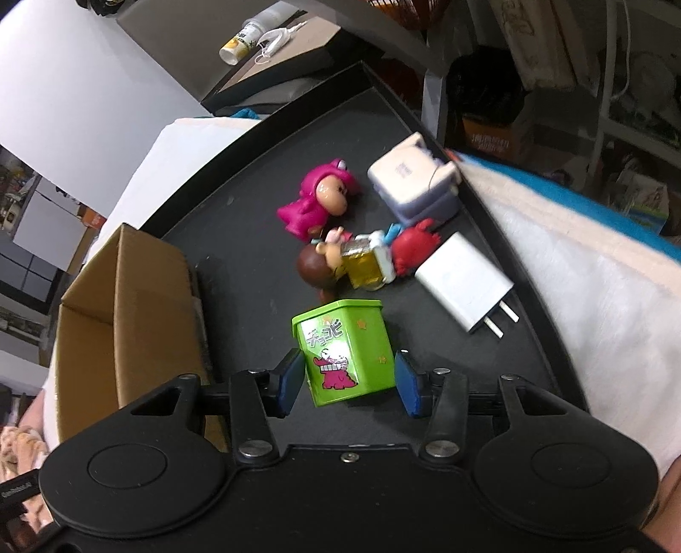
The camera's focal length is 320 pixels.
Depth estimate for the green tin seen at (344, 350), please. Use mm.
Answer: about 136 millimetres
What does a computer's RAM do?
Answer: Temporarily stores data in use
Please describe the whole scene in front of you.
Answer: A black tray holds a green container, several small colorful toy figures, a white plug-in charger and a pale boxy item, with an open cardboard box on the left. My black gripper is at the bottom, with its fingertips on either side of the green container. Around the tray are white cloth and a cluttered room with shelves and a white bottle.
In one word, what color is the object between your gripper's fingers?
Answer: Green
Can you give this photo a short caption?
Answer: A robot gripper reaches around a small green container on a black tray scattered with little toys and a white charger.
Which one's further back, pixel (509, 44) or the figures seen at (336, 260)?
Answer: pixel (509, 44)
